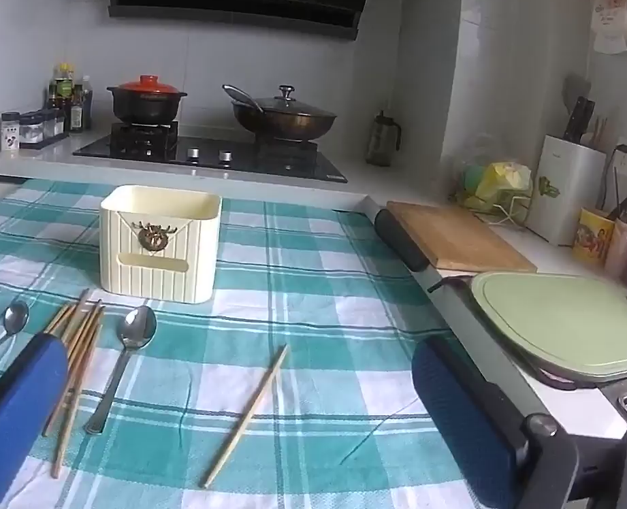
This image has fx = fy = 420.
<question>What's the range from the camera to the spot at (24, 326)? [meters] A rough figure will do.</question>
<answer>I'd say 0.41 meters.</answer>
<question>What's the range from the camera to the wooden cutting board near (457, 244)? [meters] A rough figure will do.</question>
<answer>I'd say 0.73 meters.</answer>
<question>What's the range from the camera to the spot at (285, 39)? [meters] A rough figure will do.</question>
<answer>I'd say 1.37 meters.</answer>
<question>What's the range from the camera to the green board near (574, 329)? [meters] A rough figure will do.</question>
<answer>I'd say 0.51 meters.</answer>
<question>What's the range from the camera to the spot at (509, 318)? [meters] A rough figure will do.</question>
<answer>I'd say 0.51 meters.</answer>
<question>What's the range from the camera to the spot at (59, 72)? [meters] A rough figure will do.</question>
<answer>I'd say 1.17 meters.</answer>
